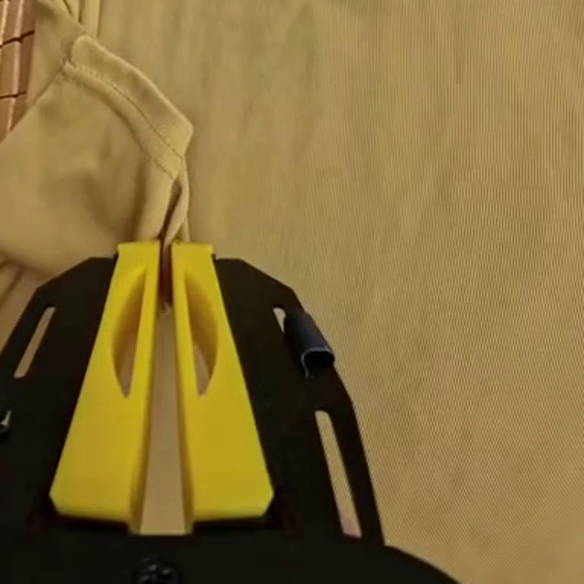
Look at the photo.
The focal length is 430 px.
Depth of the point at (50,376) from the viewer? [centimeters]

Around 7.0 cm.

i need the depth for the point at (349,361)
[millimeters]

Around 152 mm.

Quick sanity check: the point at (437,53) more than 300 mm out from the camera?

No.

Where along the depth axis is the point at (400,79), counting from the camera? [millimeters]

Around 138 mm.

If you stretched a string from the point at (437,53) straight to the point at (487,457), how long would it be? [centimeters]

Around 13.4 cm.

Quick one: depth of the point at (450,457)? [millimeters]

Around 141 mm.

